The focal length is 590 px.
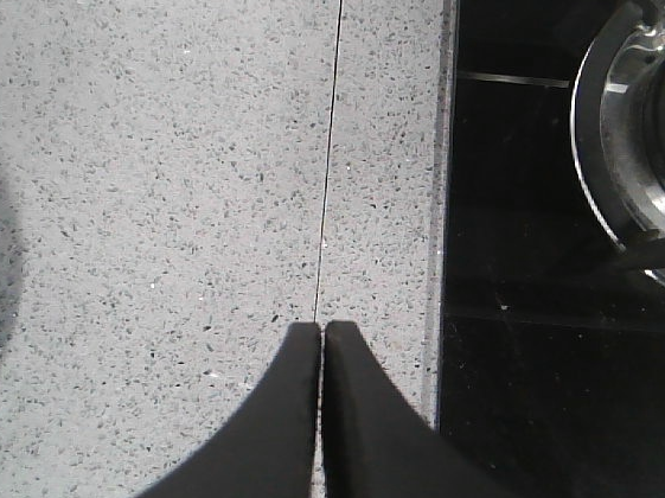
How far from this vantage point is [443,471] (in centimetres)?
7.0

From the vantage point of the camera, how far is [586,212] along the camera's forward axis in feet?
0.95

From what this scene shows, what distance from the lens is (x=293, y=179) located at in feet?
0.92

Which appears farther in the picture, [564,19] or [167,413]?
[564,19]

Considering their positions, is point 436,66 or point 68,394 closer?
point 68,394

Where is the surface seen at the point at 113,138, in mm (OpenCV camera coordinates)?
(-105, -53, 278)

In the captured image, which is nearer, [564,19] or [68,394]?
[68,394]

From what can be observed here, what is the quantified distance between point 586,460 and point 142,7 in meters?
0.30

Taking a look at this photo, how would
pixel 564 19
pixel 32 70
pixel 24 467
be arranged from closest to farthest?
pixel 24 467 → pixel 32 70 → pixel 564 19

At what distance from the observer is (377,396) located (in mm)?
88

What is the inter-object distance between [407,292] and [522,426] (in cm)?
7.8

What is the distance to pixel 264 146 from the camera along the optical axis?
0.28m

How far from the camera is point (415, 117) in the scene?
11.40 inches

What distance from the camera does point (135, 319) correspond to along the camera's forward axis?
267 millimetres

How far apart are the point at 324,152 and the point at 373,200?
0.112 ft

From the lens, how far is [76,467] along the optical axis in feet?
0.84

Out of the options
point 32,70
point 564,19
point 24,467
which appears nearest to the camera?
point 24,467

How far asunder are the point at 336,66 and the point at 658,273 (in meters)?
0.18

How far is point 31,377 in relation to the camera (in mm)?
261

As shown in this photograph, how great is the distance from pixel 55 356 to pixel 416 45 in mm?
226

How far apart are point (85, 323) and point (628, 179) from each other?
0.859 feet

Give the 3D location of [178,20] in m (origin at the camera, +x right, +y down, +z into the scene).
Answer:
(-0.077, -0.115, 0.290)

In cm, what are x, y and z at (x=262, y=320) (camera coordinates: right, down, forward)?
(-3.2, 3.3, 27.0)
